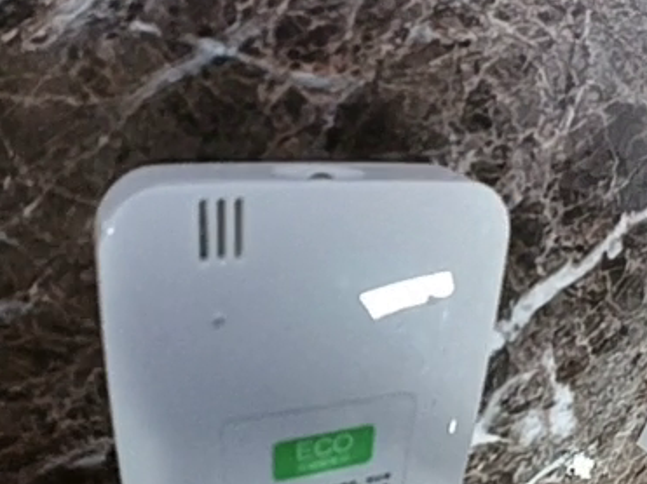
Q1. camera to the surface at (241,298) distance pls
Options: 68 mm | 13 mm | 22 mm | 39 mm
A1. 68 mm

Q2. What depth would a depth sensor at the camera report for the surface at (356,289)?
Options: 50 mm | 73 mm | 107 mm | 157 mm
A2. 73 mm

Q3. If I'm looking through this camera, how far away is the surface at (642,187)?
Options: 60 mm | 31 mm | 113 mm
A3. 113 mm

